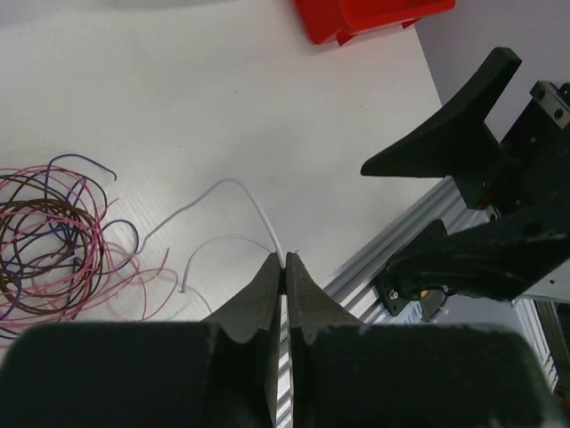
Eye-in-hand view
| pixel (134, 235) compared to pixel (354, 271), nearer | pixel (134, 235) |
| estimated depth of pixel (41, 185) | 0.291 metres |
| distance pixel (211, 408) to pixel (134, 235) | 0.329 metres |
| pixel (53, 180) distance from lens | 0.297 metres |
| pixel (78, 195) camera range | 0.307 metres |
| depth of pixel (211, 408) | 0.033 metres |
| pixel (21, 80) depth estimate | 0.290 metres |
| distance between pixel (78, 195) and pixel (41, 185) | 0.028 metres |
